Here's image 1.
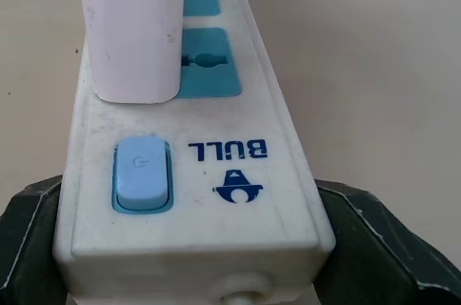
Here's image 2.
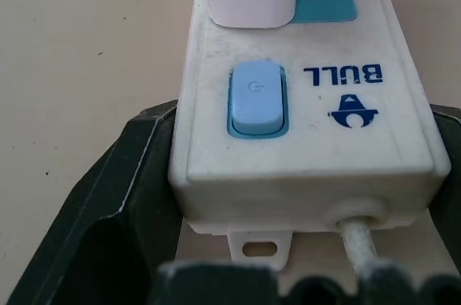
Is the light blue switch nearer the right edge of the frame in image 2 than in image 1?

yes

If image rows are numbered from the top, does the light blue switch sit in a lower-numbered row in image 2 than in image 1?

yes

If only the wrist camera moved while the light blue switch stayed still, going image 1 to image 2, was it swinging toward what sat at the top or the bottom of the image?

the bottom

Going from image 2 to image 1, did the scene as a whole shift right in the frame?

no

